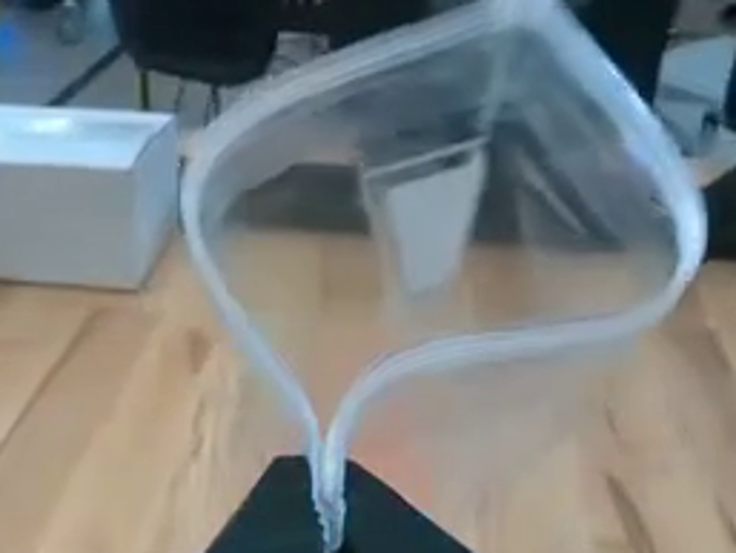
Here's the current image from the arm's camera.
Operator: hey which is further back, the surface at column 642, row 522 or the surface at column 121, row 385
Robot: surface at column 121, row 385
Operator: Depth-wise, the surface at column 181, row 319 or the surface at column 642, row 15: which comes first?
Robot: surface at column 642, row 15
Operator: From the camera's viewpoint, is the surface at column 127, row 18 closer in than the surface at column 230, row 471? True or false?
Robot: True
